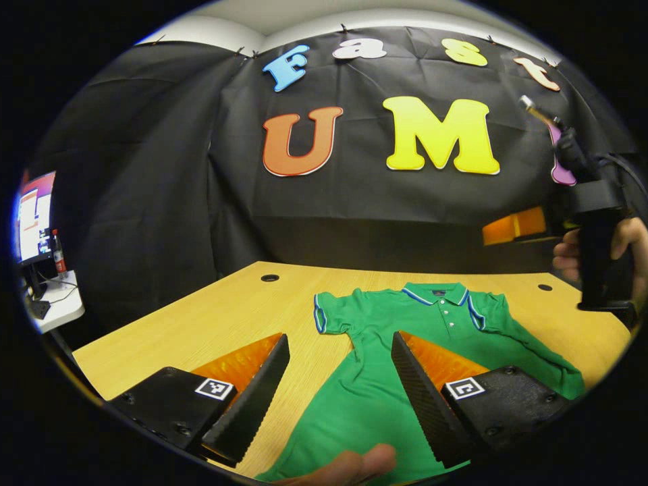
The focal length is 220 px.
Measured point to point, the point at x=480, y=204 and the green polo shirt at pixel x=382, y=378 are 55.0 cm apart.
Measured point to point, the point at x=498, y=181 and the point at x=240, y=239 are 88.2 cm apart.
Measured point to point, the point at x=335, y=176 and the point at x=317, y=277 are 34.2 cm apart.
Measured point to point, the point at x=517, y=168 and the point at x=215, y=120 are 110.5 cm apart.
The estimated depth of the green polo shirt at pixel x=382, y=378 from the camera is 21.4 cm.
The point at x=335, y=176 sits 62.8 cm from the camera.
